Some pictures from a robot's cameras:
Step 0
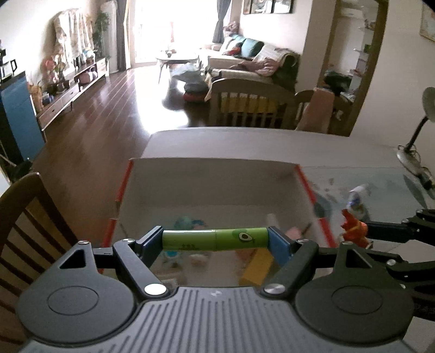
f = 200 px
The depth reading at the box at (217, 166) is 0.319m.
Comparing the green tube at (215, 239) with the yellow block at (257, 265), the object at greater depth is the yellow block.
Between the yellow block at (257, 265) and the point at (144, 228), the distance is 0.192m.
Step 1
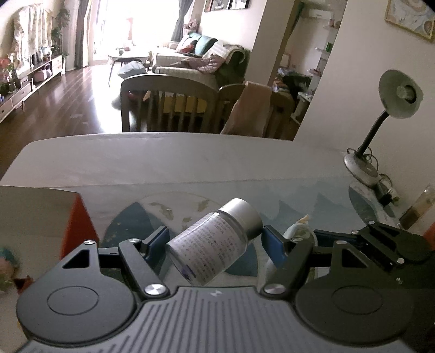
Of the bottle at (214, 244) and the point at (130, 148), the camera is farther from the point at (130, 148).
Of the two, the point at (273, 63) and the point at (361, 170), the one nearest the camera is the point at (361, 170).
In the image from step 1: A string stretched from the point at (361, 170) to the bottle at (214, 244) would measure 0.689m.
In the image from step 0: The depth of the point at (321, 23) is 1.397m.
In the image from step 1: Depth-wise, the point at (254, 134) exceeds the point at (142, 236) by 0.802m.
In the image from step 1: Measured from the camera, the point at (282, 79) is 3.004m away.
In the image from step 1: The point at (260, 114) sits 1.020m from the camera.
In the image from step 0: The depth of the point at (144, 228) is 0.327m.
